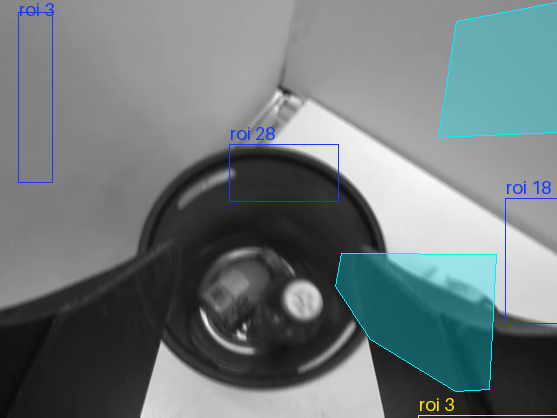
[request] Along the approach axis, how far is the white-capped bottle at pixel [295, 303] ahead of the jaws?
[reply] Roughly 3.6 centimetres ahead of the tips.
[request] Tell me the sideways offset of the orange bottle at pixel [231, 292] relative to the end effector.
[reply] For the orange bottle at pixel [231, 292]: 5.2 centimetres to the left.
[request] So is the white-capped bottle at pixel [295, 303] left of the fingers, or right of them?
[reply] The answer is right.
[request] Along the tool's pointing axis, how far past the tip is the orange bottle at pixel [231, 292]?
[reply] It's 10.7 centimetres.
